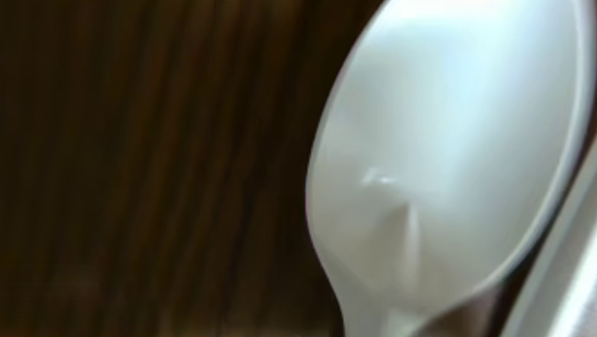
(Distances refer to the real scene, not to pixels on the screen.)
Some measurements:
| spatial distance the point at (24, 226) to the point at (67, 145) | 2 centimetres |
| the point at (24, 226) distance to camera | 11 centimetres |
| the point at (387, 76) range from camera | 10 centimetres |
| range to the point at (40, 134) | 11 centimetres |
